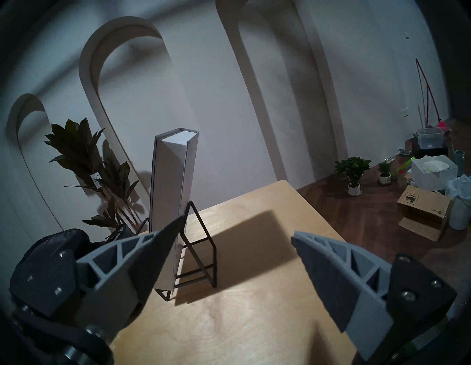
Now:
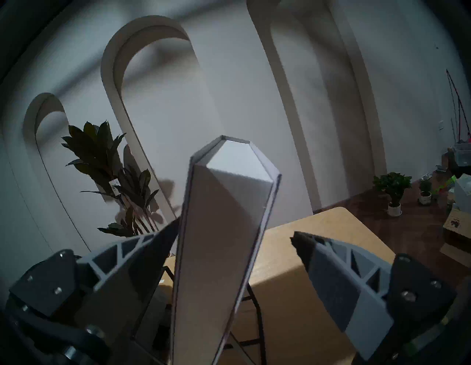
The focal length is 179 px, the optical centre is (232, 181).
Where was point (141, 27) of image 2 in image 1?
[116, 26]
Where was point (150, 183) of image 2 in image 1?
[129, 175]
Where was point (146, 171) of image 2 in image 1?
[125, 163]
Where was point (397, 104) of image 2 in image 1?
[357, 94]
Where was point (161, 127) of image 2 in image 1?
[138, 121]
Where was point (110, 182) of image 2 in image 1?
[92, 176]
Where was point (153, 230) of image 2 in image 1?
[135, 220]
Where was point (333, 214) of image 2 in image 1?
[275, 185]
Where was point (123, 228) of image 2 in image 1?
[106, 219]
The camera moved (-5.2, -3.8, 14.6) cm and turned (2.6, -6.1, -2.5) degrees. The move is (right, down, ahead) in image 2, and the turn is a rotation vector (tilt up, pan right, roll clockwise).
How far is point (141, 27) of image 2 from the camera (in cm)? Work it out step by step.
Same point in image 1: (116, 26)
Lens distortion: too large to triangulate
Depth by eye ≈ 127.7 cm
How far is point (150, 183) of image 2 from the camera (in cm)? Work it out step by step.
Same point in image 1: (129, 175)
Lens distortion: small
With the camera's turn undone = (129, 175) rotated by (-2.6, 6.1, 2.5) degrees = (153, 179)
Shift in y = 179 − 183 = -4 px, too small to triangulate
Depth by eye ≈ 160.3 cm
